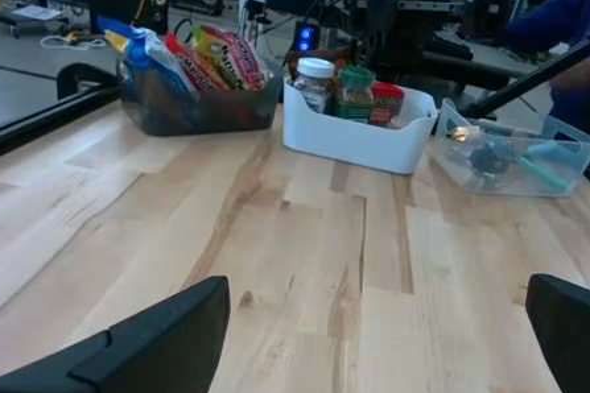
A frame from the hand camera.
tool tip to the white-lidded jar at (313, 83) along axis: 44 centimeters
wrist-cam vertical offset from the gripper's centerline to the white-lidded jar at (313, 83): up by 3 centimeters
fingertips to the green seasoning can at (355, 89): 44 centimeters
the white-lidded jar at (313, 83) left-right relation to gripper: left
